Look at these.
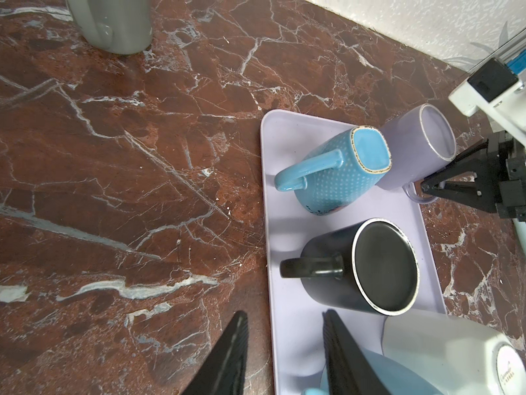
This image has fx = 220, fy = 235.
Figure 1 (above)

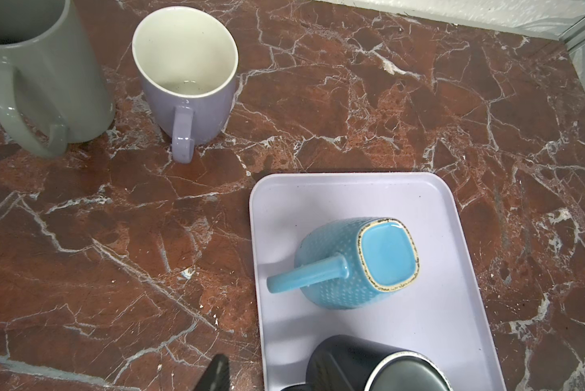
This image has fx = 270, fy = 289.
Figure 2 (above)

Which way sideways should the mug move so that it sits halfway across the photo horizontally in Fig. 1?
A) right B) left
B

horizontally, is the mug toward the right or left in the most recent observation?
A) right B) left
B

